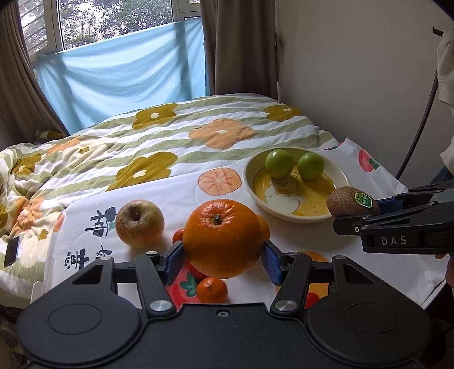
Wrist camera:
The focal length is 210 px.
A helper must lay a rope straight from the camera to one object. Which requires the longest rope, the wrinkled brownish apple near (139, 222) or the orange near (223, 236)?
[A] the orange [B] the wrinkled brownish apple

B

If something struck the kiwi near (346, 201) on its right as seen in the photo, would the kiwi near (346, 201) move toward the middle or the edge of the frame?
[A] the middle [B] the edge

A

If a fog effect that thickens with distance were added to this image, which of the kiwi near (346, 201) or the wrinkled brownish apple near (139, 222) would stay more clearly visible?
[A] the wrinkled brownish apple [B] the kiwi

B

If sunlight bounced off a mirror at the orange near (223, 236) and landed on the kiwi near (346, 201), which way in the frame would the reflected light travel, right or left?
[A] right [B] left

A

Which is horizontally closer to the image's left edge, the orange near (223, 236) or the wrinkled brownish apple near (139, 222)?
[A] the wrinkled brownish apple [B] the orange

A

